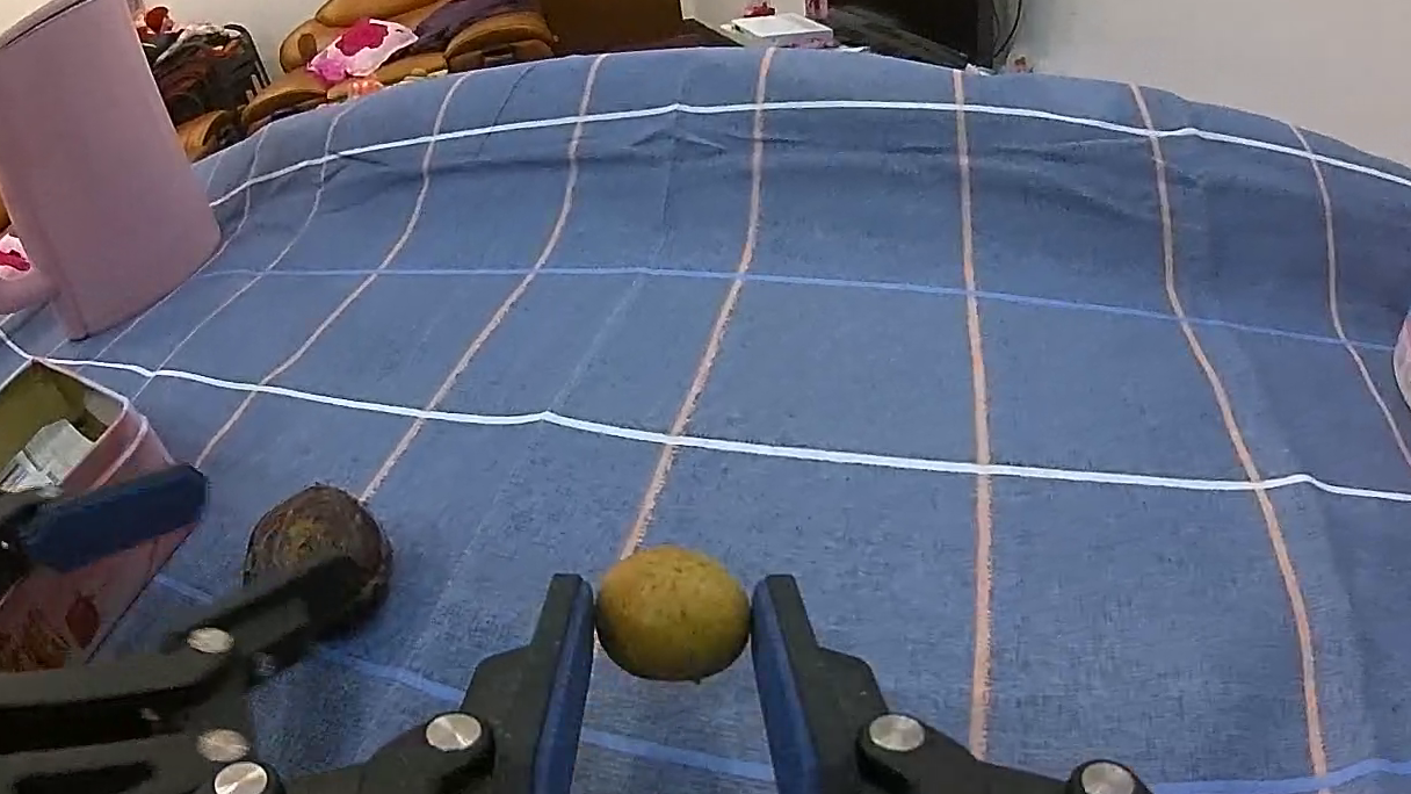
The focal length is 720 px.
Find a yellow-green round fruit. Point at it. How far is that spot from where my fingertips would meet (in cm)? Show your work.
Where the fingertips would meet: pixel (672, 608), depth ~ 12.9 cm
Yellow-green round fruit: pixel (667, 615), depth ~ 11.3 cm
Ahead = object depth - fingertip depth = 11.3 - 12.9 = -1.6 cm
Right of the fingertips ~ -0.1 cm
Down from the fingertips ~ -0.3 cm
Distance = sqrt(ahead**2 + right**2 + down**2) = sqrt((-1.6)**2 + (-0.1)**2 + (-0.3)**2) = 1.6 cm
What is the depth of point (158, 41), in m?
2.736
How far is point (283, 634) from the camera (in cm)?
12.0
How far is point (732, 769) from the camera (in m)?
0.132
